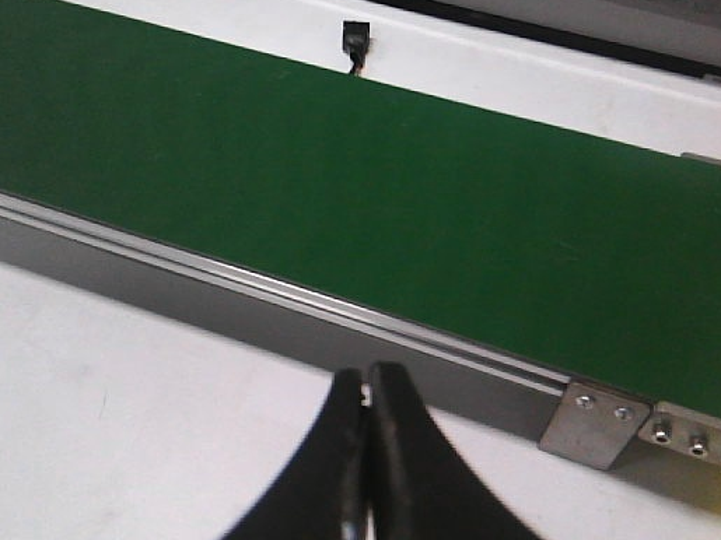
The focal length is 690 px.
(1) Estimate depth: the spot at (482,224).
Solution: 33.5 cm
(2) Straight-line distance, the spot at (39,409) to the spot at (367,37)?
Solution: 33.9 cm
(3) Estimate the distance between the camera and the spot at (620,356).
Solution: 29.4 cm
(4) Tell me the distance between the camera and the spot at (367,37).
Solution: 51.6 cm
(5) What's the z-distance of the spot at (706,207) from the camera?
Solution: 34.3 cm
